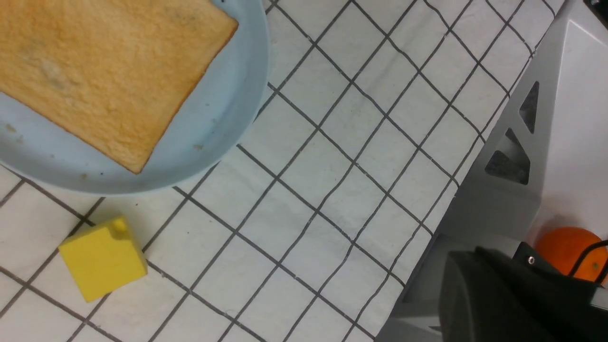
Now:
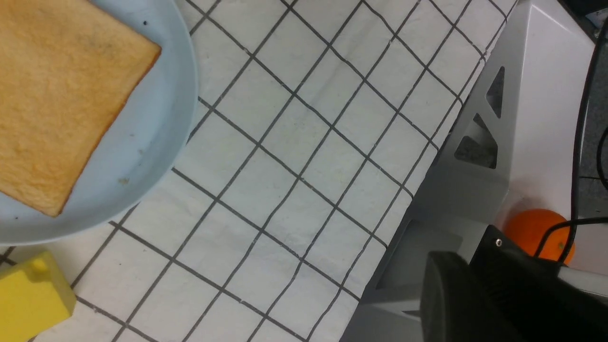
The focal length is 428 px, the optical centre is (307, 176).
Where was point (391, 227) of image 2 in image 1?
[438, 218]
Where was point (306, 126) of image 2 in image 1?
[362, 113]
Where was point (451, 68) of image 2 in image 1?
[502, 64]
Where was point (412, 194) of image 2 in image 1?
[459, 185]
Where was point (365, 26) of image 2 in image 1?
[421, 20]
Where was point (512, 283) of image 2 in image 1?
on the gripper
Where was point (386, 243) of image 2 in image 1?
[434, 232]
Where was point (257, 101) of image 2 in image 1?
[318, 86]
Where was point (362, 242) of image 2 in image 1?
[411, 230]
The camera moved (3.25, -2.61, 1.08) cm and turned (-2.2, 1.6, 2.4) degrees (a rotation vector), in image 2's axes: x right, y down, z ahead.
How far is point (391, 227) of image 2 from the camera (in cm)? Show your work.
Same point in image 1: (438, 218)
Lens distortion: small
Corrected for the turn = (438, 218) rotated by (2.2, -1.6, -2.4) degrees = (426, 196)
Disparity in x = 426 − 391 = 35 px
Pixels from centre = 426 − 307 = 119 px
Depth = (focal length × move right − pixels from centre × move ahead) / disparity = (428 × 3.25 − 119 × 1.08) / 35 = (1391 − 128.52) / 35 = 1262.48 / 35 = 36.1 cm
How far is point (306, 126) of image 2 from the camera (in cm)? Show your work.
Same point in image 1: (362, 113)
Lens distortion: small
Corrected for the turn = (362, 113) rotated by (2.2, -1.6, -2.4) degrees = (347, 94)
Disparity in x = 347 − 306 = 41 px
Pixels from centre = 347 − 307 = 40 px
Depth = (focal length × move right − pixels from centre × move ahead) / disparity = (428 × 3.25 − 40 × 1.08) / 41 = (1391 − 43.2) / 41 = 1347.8 / 41 = 32.9 cm
